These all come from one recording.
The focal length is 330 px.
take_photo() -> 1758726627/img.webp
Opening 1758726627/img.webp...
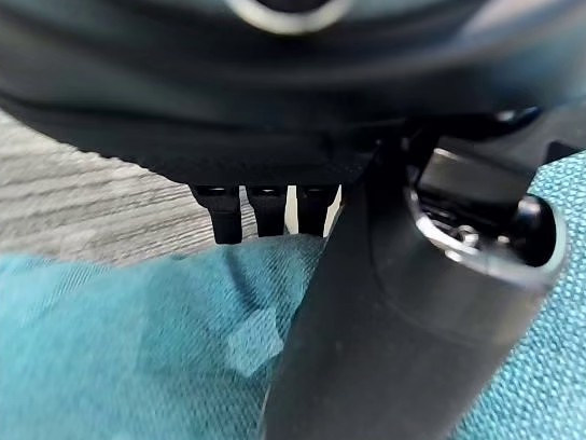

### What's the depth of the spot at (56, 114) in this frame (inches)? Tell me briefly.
Estimated at 2.3 inches.

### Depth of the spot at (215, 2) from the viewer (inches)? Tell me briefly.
It's roughly 1.7 inches from the lens.

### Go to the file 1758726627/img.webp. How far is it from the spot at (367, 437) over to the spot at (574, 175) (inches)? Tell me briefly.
3.7 inches or so.

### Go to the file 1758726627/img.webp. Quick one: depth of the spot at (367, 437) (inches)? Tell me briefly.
Depth: 2.8 inches.

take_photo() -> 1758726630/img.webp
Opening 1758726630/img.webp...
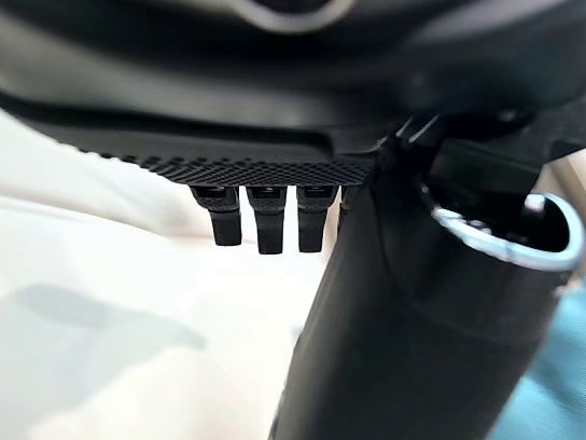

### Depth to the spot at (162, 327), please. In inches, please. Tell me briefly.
Maybe 9.4 inches.

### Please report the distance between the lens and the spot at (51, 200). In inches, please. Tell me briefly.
Close to 8.4 inches.

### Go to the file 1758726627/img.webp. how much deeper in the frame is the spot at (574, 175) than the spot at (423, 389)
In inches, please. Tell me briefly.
1.4 inches behind.

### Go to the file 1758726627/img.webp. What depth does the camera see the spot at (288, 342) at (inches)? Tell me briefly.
Approximately 3.3 inches.

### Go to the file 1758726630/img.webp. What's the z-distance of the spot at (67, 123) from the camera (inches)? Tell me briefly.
Its depth is about 2.3 inches.

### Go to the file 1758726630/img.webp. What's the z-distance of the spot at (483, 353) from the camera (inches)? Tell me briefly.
Its depth is about 2.5 inches.

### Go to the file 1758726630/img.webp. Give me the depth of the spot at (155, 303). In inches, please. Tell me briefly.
About 9.5 inches from the camera.

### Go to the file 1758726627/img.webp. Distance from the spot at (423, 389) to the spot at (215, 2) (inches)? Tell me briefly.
That's roughly 2.8 inches.

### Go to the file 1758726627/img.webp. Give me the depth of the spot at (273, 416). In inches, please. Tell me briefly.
Depth: 3.6 inches.

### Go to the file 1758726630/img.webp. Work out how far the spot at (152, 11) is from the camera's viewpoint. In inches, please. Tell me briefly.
That's 1.8 inches.

